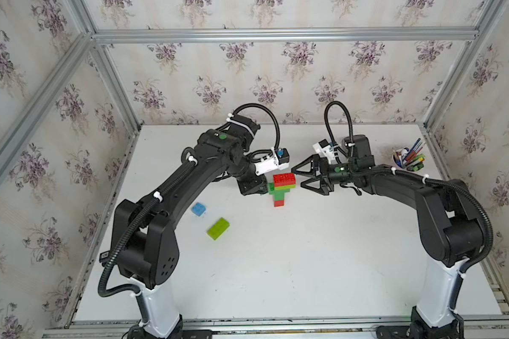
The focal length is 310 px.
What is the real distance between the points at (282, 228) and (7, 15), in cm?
84.3
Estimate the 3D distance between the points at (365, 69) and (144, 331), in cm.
100.3
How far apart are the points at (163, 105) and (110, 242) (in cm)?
78.6
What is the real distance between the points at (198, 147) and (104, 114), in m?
0.638
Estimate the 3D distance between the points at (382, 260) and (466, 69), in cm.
69.8
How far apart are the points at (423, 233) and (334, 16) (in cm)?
69.5
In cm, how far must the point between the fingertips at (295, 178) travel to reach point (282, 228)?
16.5
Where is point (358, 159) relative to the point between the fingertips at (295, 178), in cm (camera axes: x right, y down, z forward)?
15.4, -5.6, -11.0
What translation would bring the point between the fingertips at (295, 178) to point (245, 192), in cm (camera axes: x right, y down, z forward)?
-13.1, 2.4, -15.0
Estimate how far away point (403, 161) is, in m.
0.996
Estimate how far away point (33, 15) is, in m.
0.744
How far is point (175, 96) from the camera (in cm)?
115.6
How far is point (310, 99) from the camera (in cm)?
117.9
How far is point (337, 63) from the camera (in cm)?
107.9
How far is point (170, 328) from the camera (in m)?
0.630
